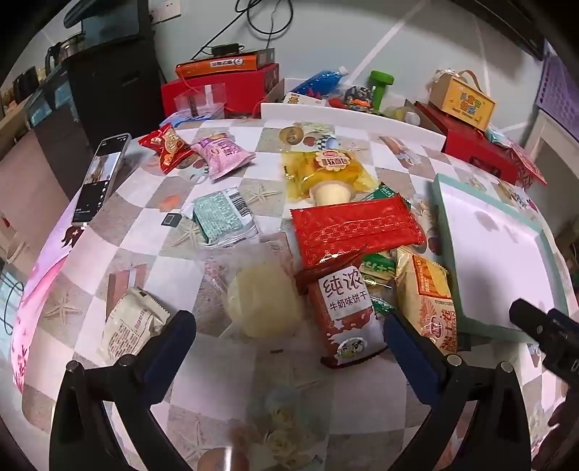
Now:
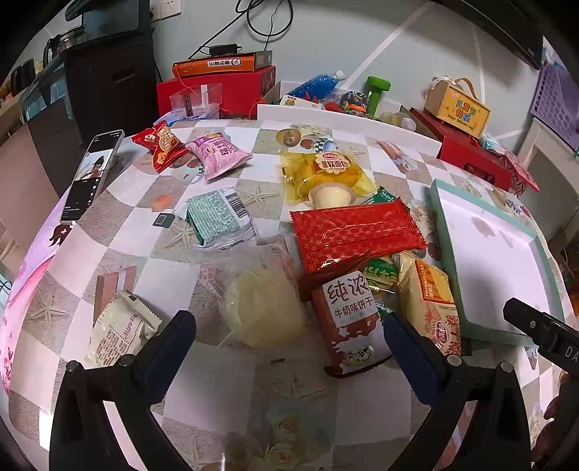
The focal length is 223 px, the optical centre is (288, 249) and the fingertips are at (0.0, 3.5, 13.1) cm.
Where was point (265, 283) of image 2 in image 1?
[263, 279]
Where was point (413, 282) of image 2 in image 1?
[409, 276]
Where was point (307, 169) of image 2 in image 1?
[307, 167]
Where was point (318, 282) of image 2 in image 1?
[314, 277]
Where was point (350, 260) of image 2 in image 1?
[347, 256]
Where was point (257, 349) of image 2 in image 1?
[256, 340]
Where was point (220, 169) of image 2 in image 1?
[224, 169]
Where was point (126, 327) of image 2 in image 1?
[137, 321]
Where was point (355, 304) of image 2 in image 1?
[350, 297]
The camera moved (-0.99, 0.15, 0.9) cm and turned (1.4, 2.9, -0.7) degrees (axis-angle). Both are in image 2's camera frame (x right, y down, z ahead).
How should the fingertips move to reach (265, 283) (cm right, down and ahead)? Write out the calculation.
In image 1: (263, 279)
Lens distortion: small
Without the rotation = (263, 279) rotated by (-1.4, -2.9, 0.7) degrees = (251, 284)
Shift in x = 251 − 265 = -14 px
Pixels from centre = 251 − 288 = -37 px
Depth = (focal length × move right − pixels from centre × move ahead) / shift = (223 × (-0.99) − (-37) × 0.9) / (-14) = (-220.77 − (-33.3)) / (-14) = -187.47 / (-14) = 13.4 cm
Right of the camera = (x − centre x) × depth / focal length = (265 − 288) × 13.4 / 223 = -1.4 cm
Down from the camera = (y − centre y) × depth / focal length = (283 − 249) × 13.4 / 223 = 2.0 cm
Offset = (right, down, depth) − fingertips = (-1.4, 2.0, 13.4) − (0.0, 3.5, 13.1) = (-1.4, -1.5, 0.3) cm
Would the fingertips close on that exact spot? maybe
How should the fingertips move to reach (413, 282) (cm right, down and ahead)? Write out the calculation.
In image 1: (409, 276)
Lens distortion: too large to triangulate
Estimated depth ≈ 15.8 cm
Right of the camera ≈ 10.1 cm
Down from the camera ≈ 2.6 cm
Offset = (right, down, depth) − fingertips = (10.1, 2.6, 15.8) − (0.0, 3.5, 13.1) = (10.1, -0.9, 2.7) cm
Would the fingertips close on that exact spot? no
